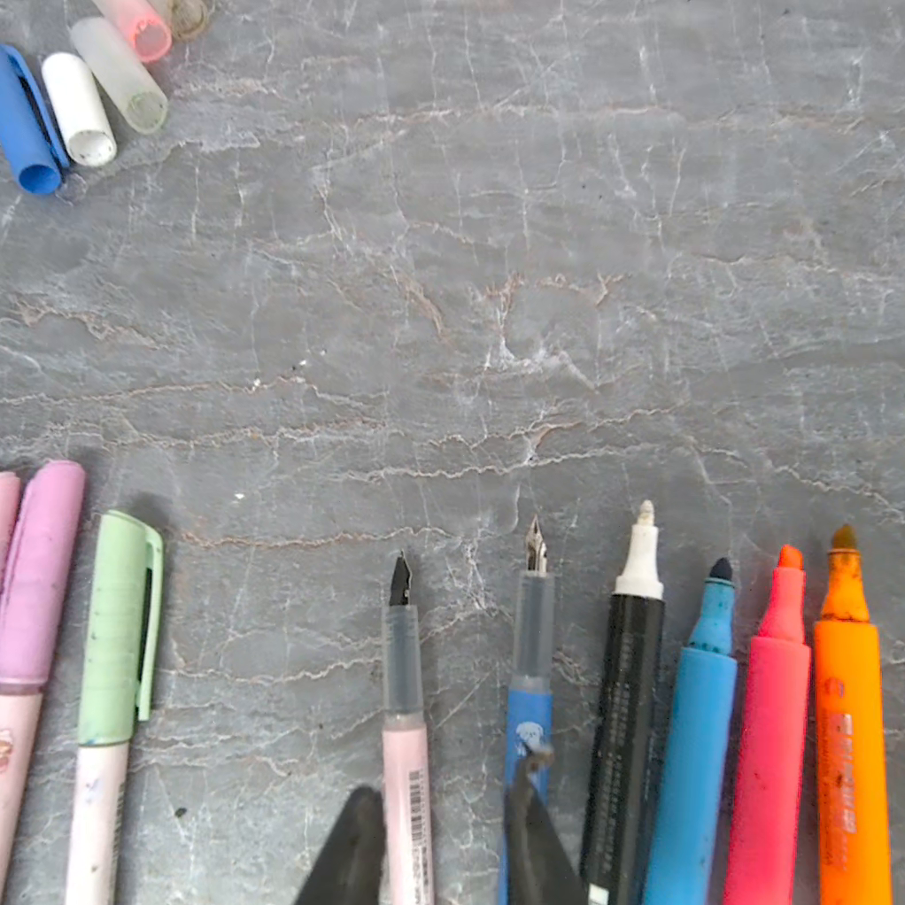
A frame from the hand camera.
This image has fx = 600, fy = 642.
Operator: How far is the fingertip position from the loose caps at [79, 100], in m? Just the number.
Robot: 0.23
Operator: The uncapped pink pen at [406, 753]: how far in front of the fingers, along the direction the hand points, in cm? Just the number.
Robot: 5
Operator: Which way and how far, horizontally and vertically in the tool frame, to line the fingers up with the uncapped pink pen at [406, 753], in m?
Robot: left: 0.01; down: 0.04
